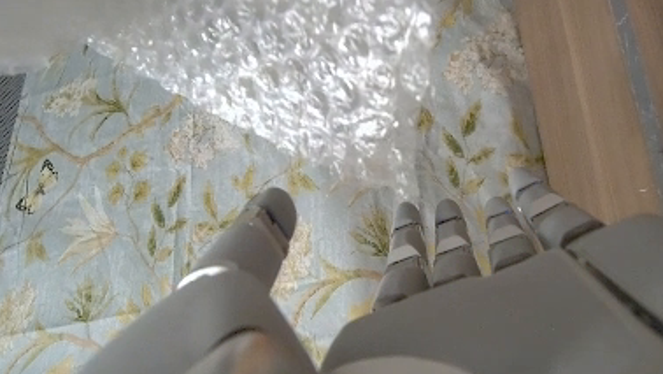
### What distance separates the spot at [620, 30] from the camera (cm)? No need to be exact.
Around 22 centimeters.

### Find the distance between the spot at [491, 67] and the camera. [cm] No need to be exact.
Around 49 centimeters.

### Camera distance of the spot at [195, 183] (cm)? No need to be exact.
Around 60 centimeters.

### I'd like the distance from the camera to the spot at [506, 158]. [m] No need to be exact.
Around 0.45 meters.

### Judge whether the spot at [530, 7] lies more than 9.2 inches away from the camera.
Yes.

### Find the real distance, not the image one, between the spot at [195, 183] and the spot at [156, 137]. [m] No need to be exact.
Around 0.11 meters.

